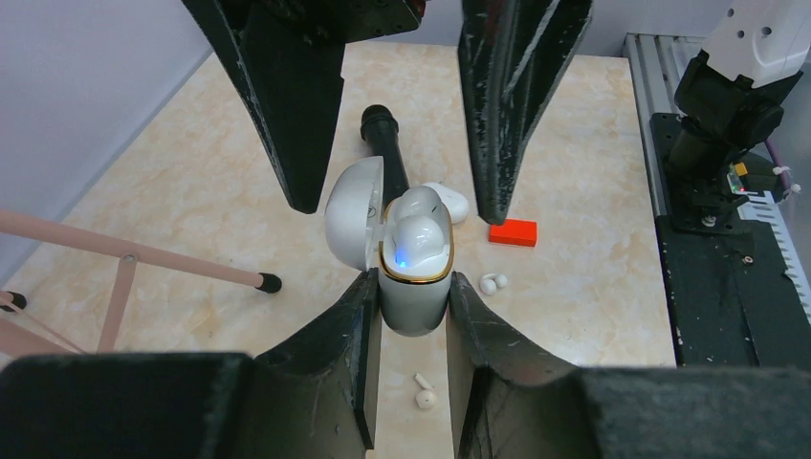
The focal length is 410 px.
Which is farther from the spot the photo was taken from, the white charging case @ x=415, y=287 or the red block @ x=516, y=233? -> The farther one is the red block.
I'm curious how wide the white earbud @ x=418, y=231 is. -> Maybe 15 millimeters.
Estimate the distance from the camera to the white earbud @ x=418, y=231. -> It's 120 millimeters away.
